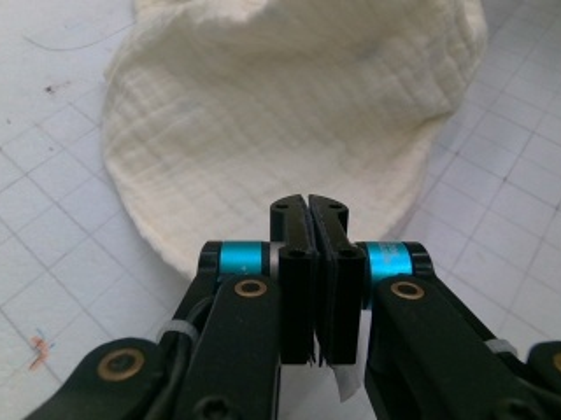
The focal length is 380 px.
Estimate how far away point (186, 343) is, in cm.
6.5
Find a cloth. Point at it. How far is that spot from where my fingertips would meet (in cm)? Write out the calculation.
Where the fingertips would meet: at (300, 235), depth ≈ 11.4 cm
Cloth: at (279, 98), depth ≈ 17.9 cm
Forward = object depth - fingertip depth = 17.9 - 11.4 = 6.5 cm
Right of the fingertips ≈ -0.4 cm
Down from the fingertips ≈ -6.0 cm
Total distance = √(forward² + right² + down²) = √(6.5² + (-0.4)² + (-6.0)²) = 8.9 cm
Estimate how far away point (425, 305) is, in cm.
6.6
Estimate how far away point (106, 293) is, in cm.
14.0
